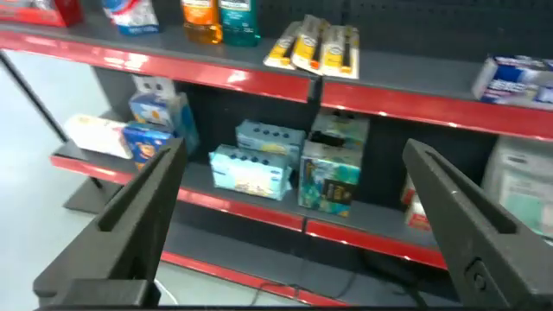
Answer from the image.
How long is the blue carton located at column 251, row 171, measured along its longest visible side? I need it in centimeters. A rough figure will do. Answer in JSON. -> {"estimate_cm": 21}
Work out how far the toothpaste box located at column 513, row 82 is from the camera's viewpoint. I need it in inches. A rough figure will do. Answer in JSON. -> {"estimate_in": 16}
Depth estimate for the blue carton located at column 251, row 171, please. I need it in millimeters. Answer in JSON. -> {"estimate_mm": 739}
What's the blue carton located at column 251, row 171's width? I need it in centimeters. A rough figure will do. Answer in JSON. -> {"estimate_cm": 12}
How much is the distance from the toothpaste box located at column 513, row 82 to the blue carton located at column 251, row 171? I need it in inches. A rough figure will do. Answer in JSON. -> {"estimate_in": 22}
